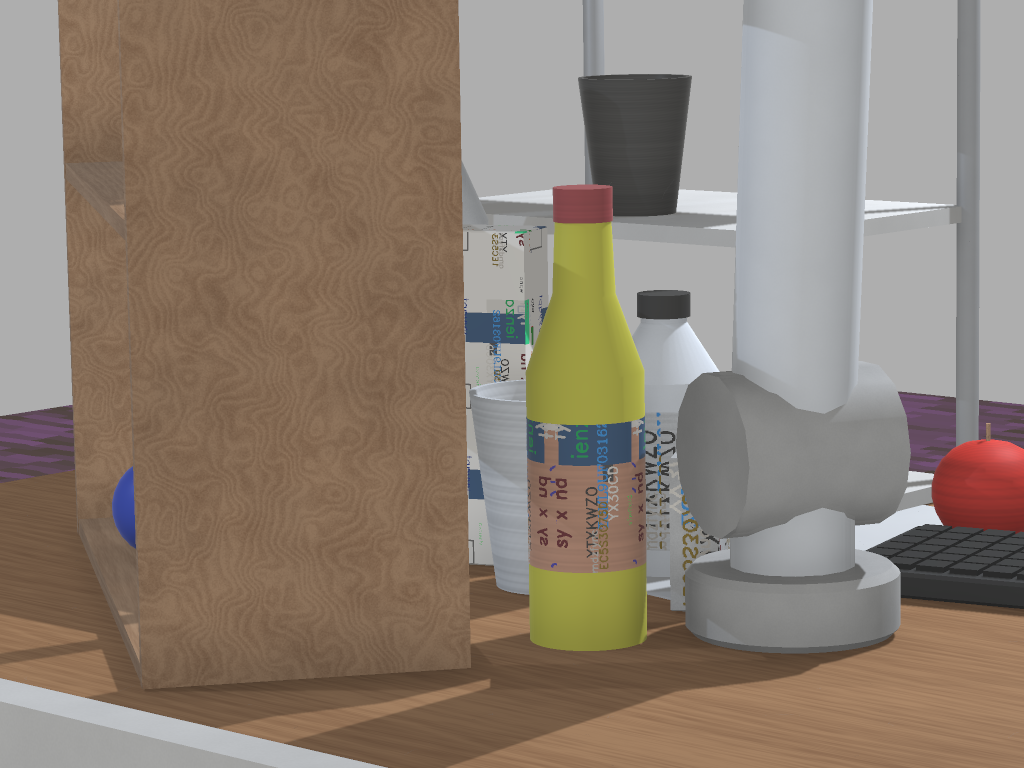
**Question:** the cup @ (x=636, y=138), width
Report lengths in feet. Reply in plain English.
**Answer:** It measures about 0.2 ft.

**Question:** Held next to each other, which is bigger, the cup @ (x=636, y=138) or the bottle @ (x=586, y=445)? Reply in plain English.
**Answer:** bigger is the bottle

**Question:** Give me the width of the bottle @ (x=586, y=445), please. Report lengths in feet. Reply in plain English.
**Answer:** The bottle @ (x=586, y=445): about 0.2 ft.

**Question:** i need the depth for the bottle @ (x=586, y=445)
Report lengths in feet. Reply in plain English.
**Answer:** About 5.2 ft.

